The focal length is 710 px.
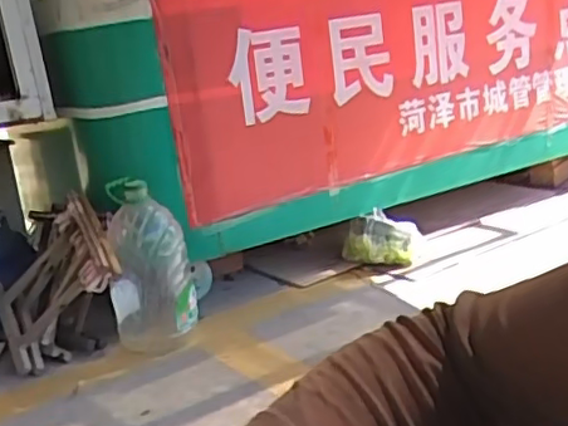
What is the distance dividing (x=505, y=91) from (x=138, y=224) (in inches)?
61.78

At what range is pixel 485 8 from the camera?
8.549 feet

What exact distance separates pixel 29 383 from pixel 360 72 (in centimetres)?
138.9

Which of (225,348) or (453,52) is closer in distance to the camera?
(225,348)

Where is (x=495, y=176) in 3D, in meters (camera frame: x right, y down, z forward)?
(0.790, -0.136, 2.681)

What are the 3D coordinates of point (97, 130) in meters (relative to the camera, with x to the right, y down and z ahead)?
(-0.517, -0.230, 1.944)

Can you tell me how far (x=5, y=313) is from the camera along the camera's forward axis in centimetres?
180.6

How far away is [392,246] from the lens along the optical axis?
2.25 m

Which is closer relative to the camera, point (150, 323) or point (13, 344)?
point (13, 344)

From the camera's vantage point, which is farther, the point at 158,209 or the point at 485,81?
the point at 485,81

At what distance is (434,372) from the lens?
0.39 meters

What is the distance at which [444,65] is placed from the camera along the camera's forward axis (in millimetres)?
2532

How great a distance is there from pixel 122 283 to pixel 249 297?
44.7cm

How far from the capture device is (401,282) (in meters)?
2.11

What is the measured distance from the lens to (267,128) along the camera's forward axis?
7.123ft

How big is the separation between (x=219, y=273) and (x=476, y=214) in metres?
0.96

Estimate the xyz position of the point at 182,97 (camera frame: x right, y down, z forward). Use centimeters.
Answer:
(-26.2, -30.0, 182.6)

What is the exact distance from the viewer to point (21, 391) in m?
1.64

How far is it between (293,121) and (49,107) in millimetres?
841

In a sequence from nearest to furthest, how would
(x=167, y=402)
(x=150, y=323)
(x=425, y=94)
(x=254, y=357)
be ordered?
(x=167, y=402)
(x=254, y=357)
(x=150, y=323)
(x=425, y=94)

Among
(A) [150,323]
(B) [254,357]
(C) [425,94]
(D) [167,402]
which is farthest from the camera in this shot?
(C) [425,94]

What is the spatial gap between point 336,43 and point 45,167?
1179 millimetres

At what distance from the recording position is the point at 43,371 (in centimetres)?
171.3
